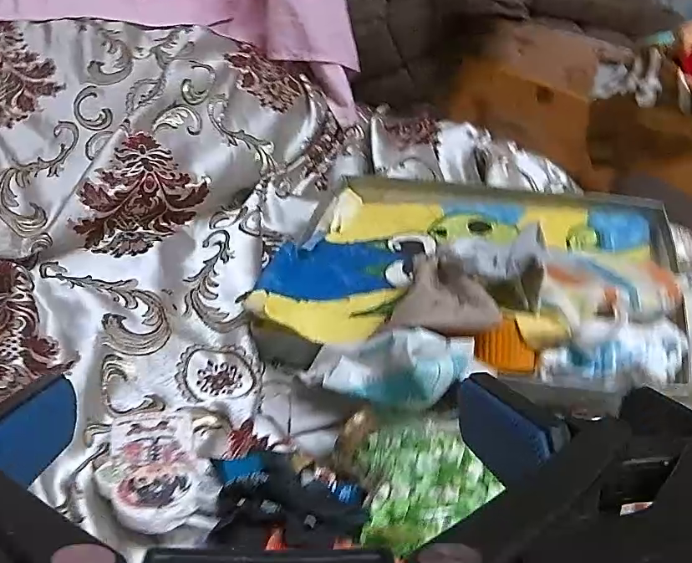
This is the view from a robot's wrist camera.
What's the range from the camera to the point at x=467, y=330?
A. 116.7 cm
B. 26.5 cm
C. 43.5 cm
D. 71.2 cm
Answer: C.
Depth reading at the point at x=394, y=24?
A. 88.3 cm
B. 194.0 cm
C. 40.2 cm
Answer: A.
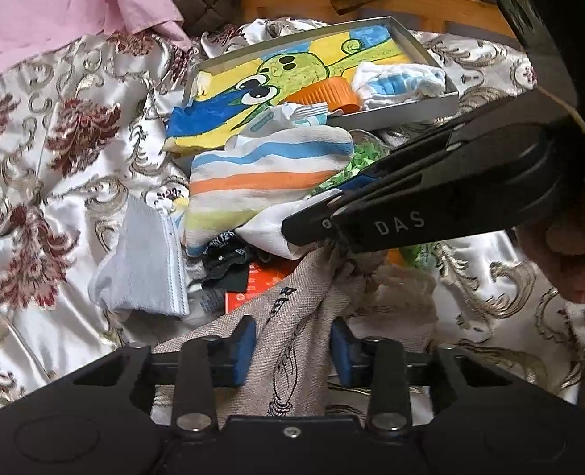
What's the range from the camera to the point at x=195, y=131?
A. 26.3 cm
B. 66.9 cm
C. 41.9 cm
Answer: C.
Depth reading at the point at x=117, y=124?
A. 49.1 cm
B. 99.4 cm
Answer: A.
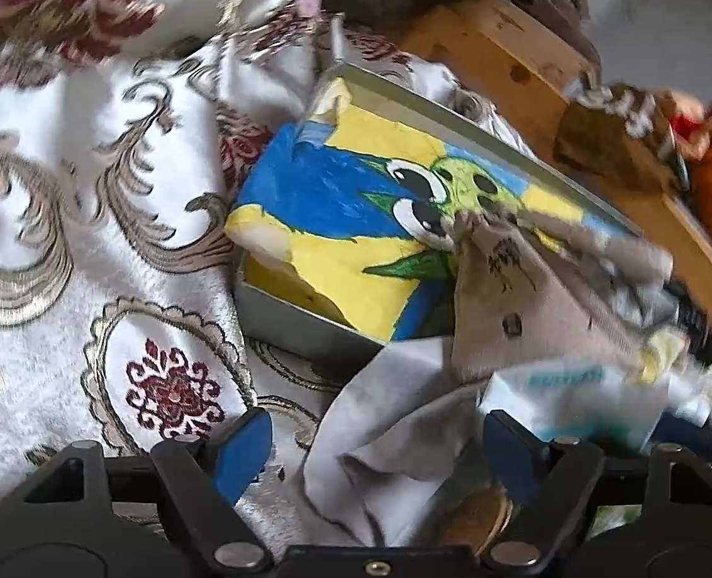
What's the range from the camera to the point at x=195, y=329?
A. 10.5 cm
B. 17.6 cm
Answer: B.
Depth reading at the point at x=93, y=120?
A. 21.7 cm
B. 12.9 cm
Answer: A.
